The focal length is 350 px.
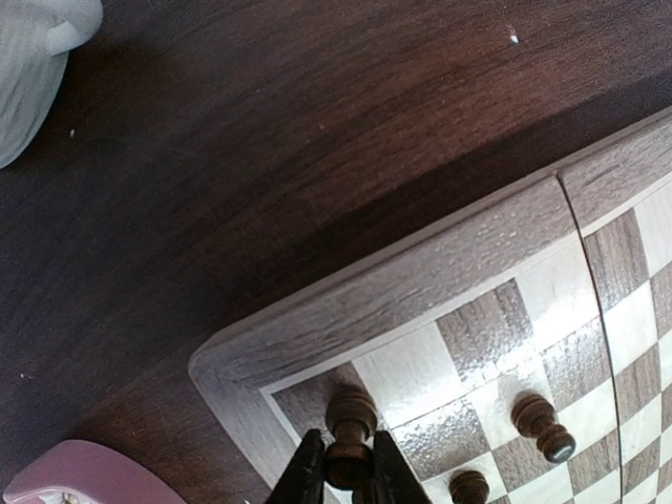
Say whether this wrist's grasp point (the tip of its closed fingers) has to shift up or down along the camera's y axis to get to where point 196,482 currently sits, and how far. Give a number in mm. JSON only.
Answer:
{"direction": "down", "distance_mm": 61}

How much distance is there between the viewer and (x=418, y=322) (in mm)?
108

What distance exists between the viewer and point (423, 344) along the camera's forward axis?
0.109 meters

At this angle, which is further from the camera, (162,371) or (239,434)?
(162,371)

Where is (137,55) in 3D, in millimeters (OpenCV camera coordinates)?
(-92, -91, 119)

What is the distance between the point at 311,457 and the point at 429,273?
2.45 inches

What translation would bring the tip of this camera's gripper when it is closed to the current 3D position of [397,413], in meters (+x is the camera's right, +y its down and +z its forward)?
(0.017, -0.001, 0.020)

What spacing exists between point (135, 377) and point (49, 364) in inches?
2.48

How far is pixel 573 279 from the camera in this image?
105 mm

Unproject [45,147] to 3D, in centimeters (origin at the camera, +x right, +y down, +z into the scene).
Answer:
(-14.7, -5.6, 12.4)

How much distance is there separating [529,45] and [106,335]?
0.748ft

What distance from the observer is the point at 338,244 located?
130 mm

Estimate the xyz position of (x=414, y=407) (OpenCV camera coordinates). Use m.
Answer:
(0.023, 0.050, 0.112)

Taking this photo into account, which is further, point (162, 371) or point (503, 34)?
point (162, 371)

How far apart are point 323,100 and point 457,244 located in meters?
0.071

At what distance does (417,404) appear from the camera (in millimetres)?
112

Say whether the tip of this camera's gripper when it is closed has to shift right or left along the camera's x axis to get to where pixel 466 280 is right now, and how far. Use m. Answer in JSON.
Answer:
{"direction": "right", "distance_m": 0.036}

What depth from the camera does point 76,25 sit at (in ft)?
0.293

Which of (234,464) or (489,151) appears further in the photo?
(234,464)

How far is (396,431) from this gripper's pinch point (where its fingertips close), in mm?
27

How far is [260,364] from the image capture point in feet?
0.364

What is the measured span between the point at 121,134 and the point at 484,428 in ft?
0.615

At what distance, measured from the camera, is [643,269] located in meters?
0.104

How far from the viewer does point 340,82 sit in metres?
0.121

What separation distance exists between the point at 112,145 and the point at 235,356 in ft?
0.343
